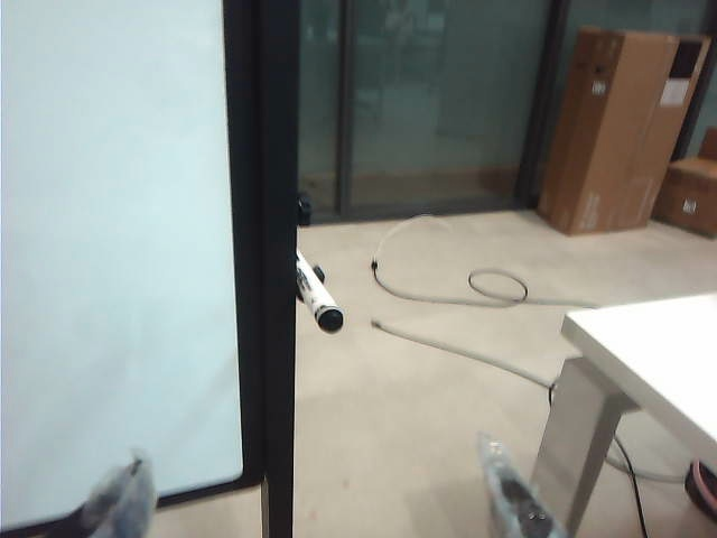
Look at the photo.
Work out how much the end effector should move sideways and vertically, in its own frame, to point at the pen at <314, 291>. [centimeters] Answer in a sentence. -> To line the gripper up with the pen at <314, 291> in its own frame, it should move 2.6 centimeters to the left and 9.1 centimeters down.
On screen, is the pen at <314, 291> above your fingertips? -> Yes.
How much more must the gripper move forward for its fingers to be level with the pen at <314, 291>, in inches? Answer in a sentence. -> The approach depth from the fingertips to the pen at <314, 291> is about 7.5 inches.
